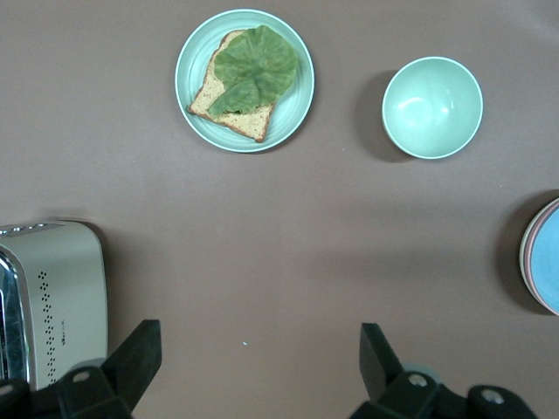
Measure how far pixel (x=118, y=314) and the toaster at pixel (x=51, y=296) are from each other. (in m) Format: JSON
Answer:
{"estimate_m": 0.155}
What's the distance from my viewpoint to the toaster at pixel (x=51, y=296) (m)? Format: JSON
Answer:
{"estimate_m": 0.399}
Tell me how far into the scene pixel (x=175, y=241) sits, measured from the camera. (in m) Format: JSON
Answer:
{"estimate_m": 0.527}
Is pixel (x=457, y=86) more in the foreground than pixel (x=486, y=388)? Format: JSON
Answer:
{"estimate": false}
